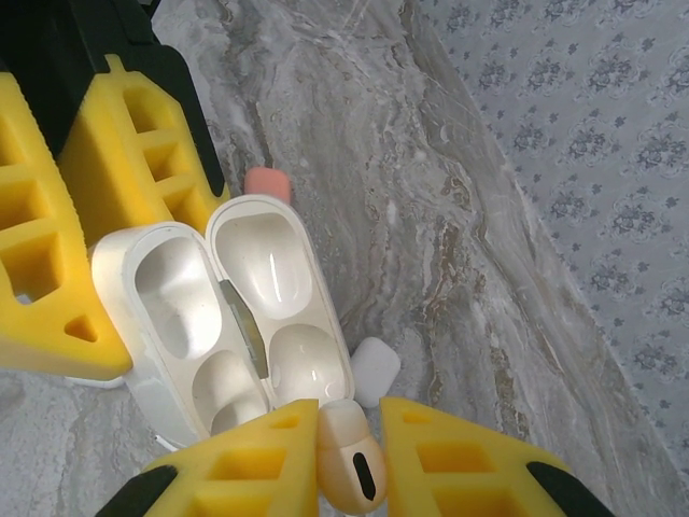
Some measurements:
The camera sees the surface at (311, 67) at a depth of 52.4cm.
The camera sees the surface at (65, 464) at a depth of 27.0cm.
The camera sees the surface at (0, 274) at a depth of 7.3cm.
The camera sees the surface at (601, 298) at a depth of 58.5cm.
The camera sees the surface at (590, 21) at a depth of 52.5cm.
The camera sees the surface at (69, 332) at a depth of 8.2cm.
